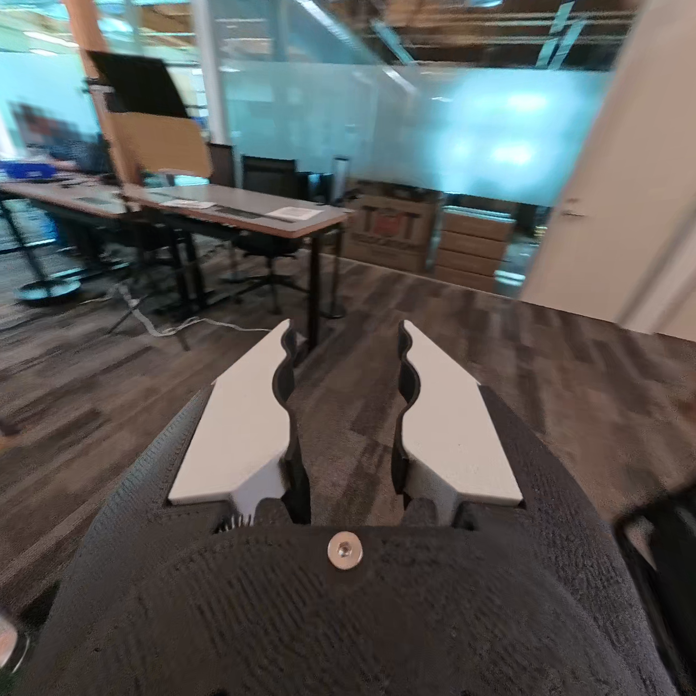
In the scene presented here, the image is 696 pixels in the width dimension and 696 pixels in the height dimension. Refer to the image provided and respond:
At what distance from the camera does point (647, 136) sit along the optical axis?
225.7 centimetres

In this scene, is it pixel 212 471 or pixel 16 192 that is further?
pixel 16 192

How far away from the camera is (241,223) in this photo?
1.399 m

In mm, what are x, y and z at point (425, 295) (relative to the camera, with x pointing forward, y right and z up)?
(3089, 823, 558)

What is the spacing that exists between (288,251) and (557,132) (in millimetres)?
2500

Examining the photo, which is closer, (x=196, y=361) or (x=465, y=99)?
(x=196, y=361)

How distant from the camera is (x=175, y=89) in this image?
3.833ft

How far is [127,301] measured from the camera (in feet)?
7.808

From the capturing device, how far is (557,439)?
5.288 feet

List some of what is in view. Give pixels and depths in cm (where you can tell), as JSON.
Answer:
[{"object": "floor cable", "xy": [157, 334]}, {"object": "long desk", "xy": [226, 211], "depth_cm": 153.5}]

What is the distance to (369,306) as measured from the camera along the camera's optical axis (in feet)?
9.023

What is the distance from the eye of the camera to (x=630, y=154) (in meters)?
2.341

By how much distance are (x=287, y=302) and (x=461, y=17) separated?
279.1 cm

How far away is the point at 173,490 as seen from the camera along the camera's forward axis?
6.4 centimetres

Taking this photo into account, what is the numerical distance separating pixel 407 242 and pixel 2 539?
363.3 centimetres

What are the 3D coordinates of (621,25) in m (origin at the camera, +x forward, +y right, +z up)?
(2.094, 1.964, 2.315)

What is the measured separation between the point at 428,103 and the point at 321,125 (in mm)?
1129

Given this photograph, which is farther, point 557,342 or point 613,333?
point 613,333
